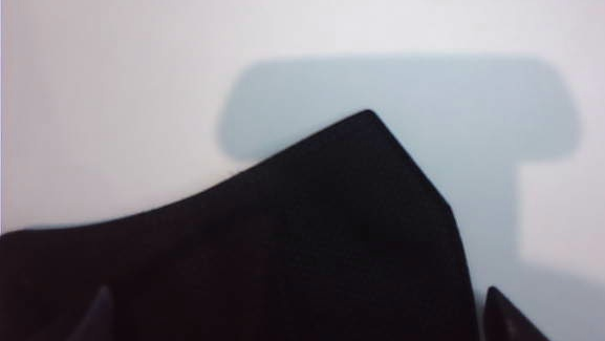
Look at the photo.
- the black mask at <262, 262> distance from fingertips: 1cm
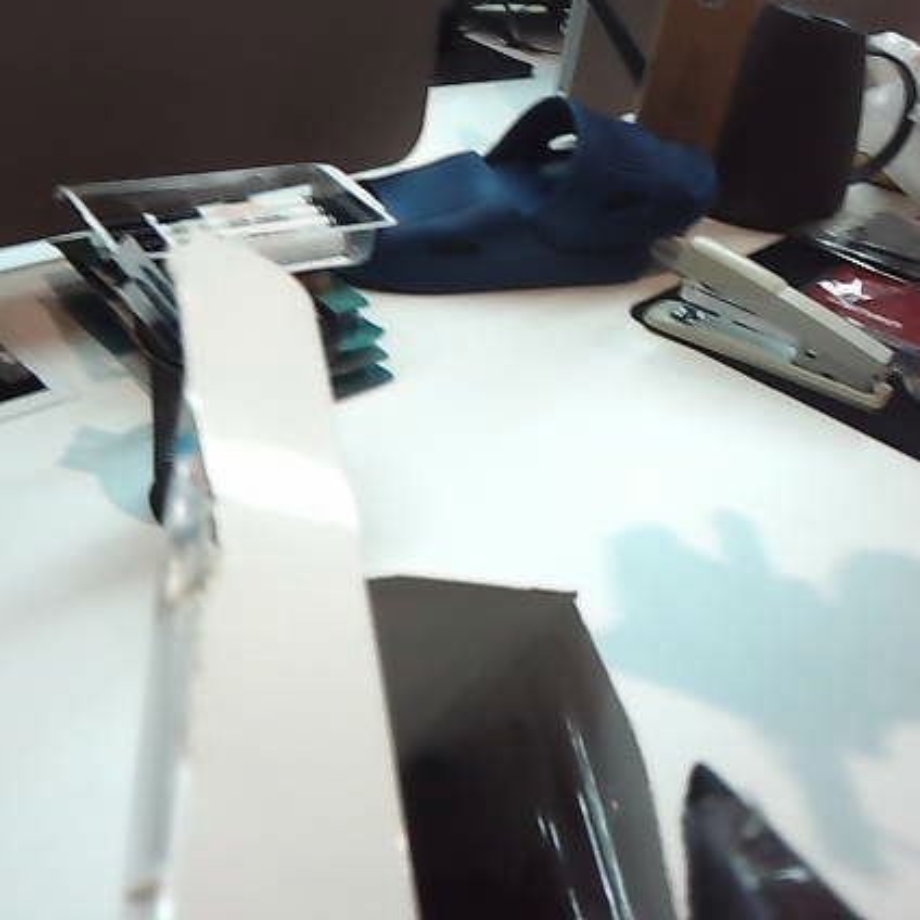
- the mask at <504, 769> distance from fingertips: 12cm
